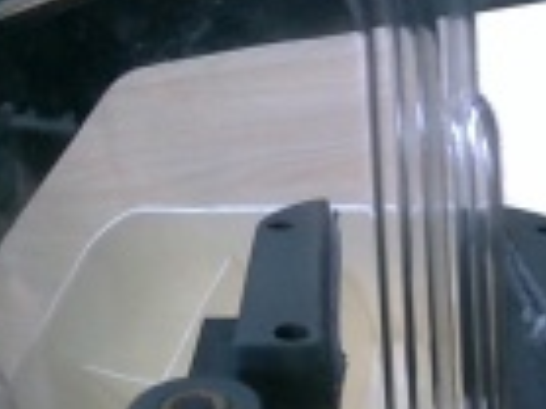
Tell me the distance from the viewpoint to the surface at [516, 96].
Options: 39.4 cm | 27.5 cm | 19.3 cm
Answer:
39.4 cm
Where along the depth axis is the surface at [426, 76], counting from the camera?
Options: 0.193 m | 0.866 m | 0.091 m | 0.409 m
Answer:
0.091 m
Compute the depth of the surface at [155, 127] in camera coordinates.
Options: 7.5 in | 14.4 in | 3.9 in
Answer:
7.5 in
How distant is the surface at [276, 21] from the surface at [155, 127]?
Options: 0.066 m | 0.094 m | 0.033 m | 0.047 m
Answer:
0.047 m
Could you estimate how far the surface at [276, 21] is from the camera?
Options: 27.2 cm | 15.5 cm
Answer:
15.5 cm
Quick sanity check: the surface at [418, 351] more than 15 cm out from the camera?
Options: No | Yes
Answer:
No
